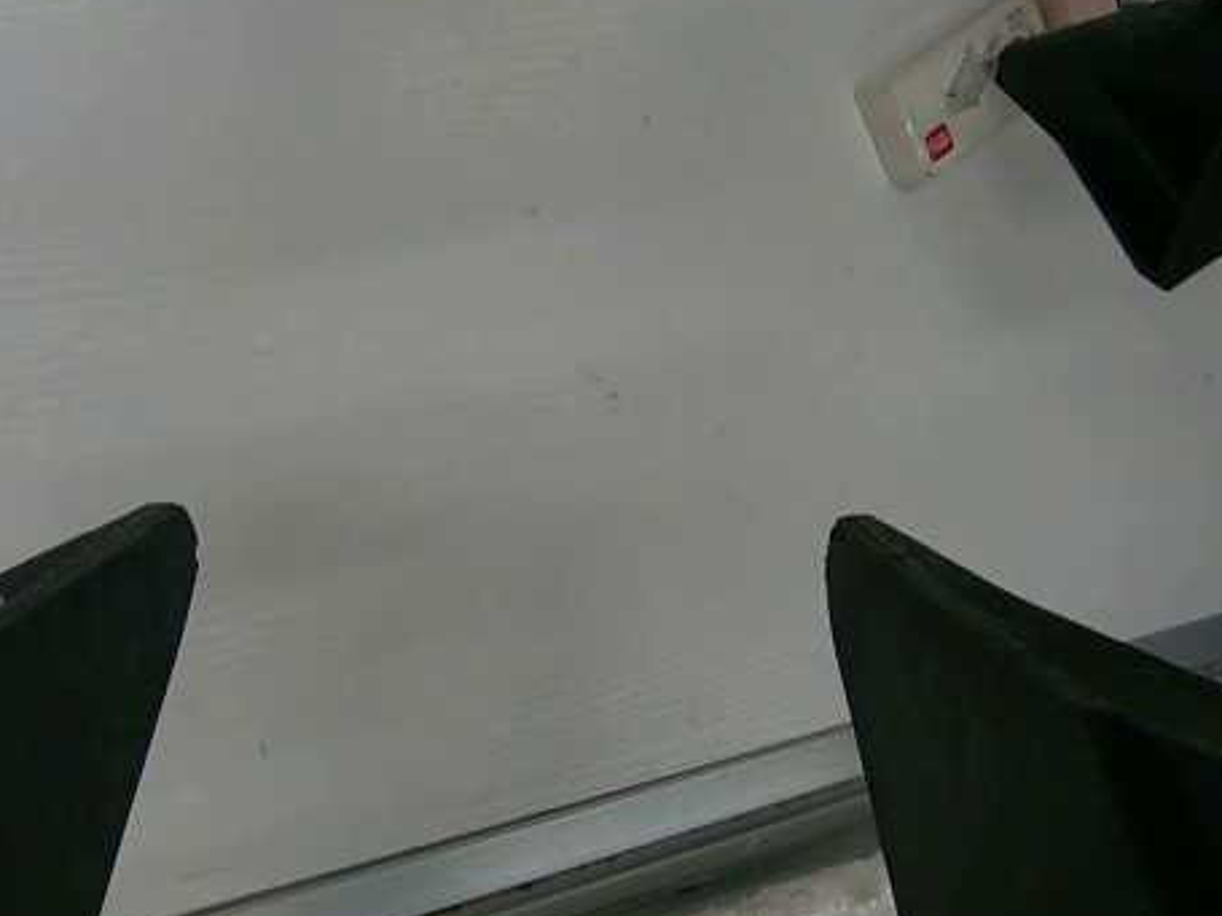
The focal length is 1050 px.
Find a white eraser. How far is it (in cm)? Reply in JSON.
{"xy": [938, 106], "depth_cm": 28.7}
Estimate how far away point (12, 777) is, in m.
0.100
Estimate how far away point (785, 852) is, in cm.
34.7
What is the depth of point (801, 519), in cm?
31.6
